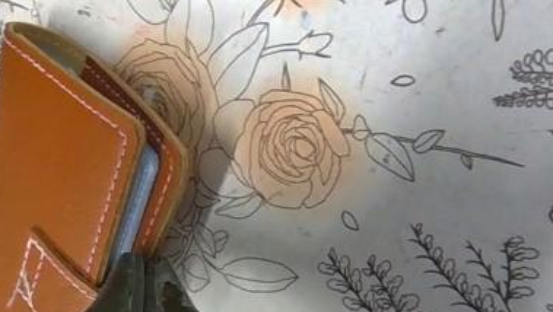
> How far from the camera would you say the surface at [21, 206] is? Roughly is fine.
The estimated depth of the surface at [21, 206] from the camera is 0.16 metres.
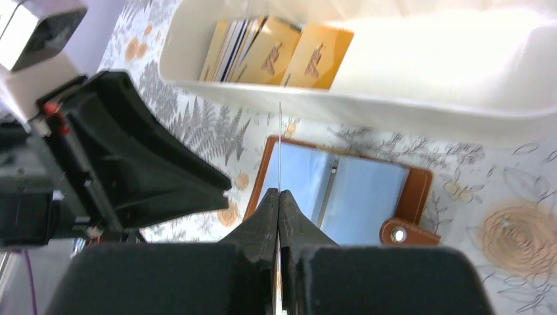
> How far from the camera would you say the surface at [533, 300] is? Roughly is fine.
The estimated depth of the surface at [533, 300] from the camera is 0.17 metres.
